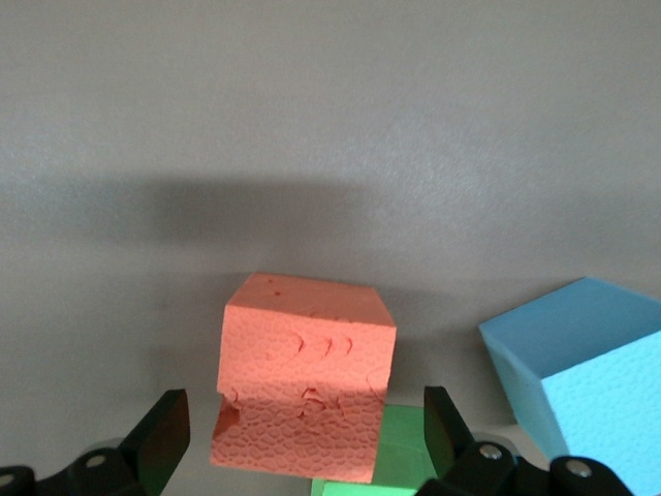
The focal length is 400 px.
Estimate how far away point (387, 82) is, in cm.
17.8
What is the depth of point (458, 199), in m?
0.186
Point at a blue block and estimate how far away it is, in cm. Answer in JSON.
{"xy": [576, 351], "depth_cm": 14.8}
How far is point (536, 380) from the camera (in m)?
0.148
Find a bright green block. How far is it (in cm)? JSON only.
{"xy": [403, 469], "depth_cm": 15.6}
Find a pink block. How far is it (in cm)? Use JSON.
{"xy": [308, 343], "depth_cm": 13.3}
